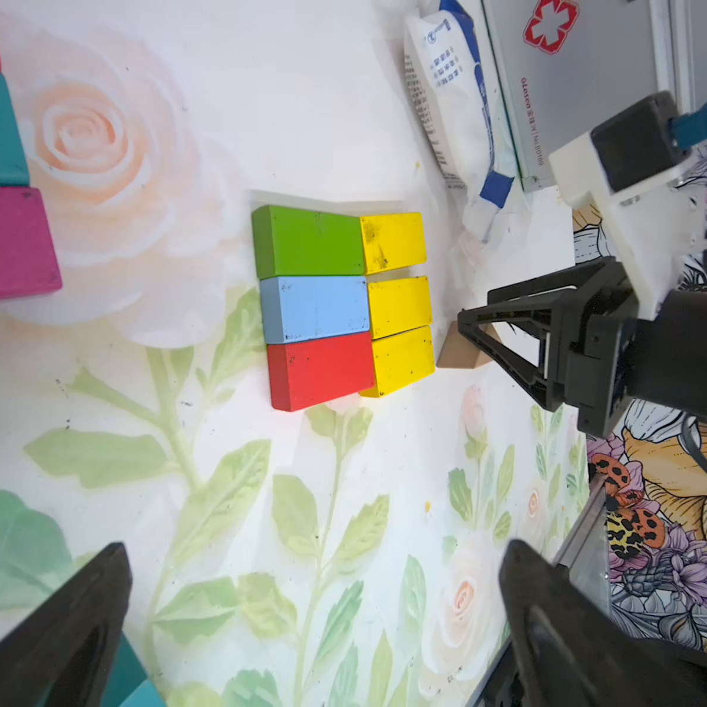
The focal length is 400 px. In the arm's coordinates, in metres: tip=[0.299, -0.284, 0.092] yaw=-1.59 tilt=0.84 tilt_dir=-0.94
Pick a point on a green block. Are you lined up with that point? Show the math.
Green block: pixel (303, 241)
Going straight down, the gripper lands at: (176, 475)
Gap right in the image ~ 0.057 m
Gap up in the image ~ 0.095 m
Image right, in the arm's axes = (cos(yaw), sin(yaw)) = (cos(-1.59), sin(-1.59)) = (-0.019, -1.000)
Image up, in the arm's axes = (-sin(yaw), cos(yaw)) = (1.000, -0.019)
Move = gap right * image right + gap up * image up = 0.057 * (-0.019, -1.000) + 0.095 * (1.000, -0.019) = (0.094, -0.059) m
Target = tip + move = (0.299, -0.284) + (0.094, -0.059) = (0.393, -0.343) m
Distance to move = sqrt(0.094**2 + (-0.059)**2) = 0.111 m
Lined up (within 0.02 m)? 0.111 >= 0.02, so no
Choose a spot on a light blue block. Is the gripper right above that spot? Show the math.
Light blue block: pixel (311, 307)
Going straight down, the gripper lands at: (176, 475)
Gap right in the image ~ 0.061 m
Gap up in the image ~ 0.066 m
Image right, in the arm's axes = (cos(yaw), sin(yaw)) = (cos(-1.59), sin(-1.59)) = (-0.019, -1.000)
Image up, in the arm's axes = (-sin(yaw), cos(yaw)) = (1.000, -0.019)
Move = gap right * image right + gap up * image up = 0.061 * (-0.019, -1.000) + 0.066 * (1.000, -0.019) = (0.065, -0.062) m
Target = tip + move = (0.299, -0.284) + (0.065, -0.062) = (0.364, -0.346) m
Distance to move = sqrt(0.065**2 + (-0.062)**2) = 0.090 m
Lined up (within 0.02 m)? 0.090 >= 0.02, so no
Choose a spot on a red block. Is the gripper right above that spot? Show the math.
Red block: pixel (323, 369)
Going straight down, the gripper lands at: (176, 475)
Gap right in the image ~ 0.068 m
Gap up in the image ~ 0.038 m
Image right, in the arm's axes = (cos(yaw), sin(yaw)) = (cos(-1.59), sin(-1.59)) = (-0.019, -1.000)
Image up, in the arm's axes = (-sin(yaw), cos(yaw)) = (1.000, -0.019)
Move = gap right * image right + gap up * image up = 0.068 * (-0.019, -1.000) + 0.038 * (1.000, -0.019) = (0.037, -0.069) m
Target = tip + move = (0.299, -0.284) + (0.037, -0.069) = (0.336, -0.353) m
Distance to move = sqrt(0.037**2 + (-0.069)**2) = 0.078 m
Lined up (within 0.02 m)? 0.078 >= 0.02, so no
